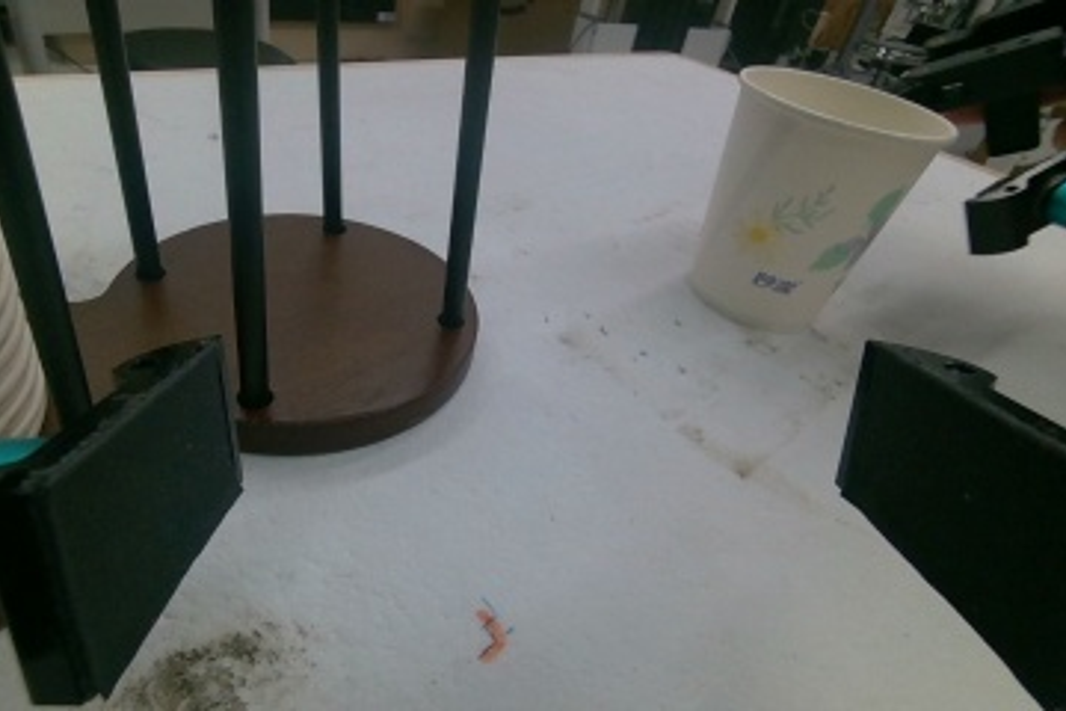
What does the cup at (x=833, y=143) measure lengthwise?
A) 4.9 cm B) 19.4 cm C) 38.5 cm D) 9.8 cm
D)

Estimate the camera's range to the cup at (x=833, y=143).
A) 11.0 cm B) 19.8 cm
B)

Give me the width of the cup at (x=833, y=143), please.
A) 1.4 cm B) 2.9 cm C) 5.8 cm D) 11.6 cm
C)

